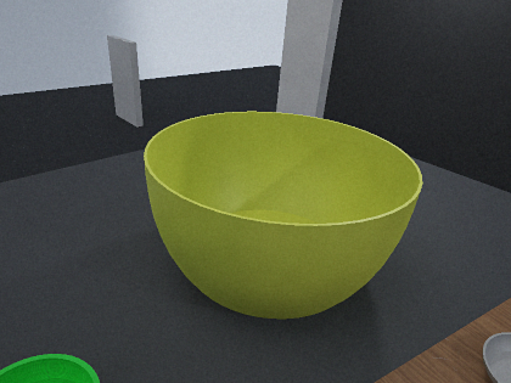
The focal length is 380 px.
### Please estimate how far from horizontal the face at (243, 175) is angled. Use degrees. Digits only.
71

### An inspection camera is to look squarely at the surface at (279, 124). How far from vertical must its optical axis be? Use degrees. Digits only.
89

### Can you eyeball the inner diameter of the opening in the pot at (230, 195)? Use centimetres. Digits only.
20.6

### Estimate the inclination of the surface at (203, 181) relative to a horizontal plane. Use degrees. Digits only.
72

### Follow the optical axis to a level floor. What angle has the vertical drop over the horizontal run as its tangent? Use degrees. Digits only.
28

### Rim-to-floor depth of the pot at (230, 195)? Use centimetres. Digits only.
10.0

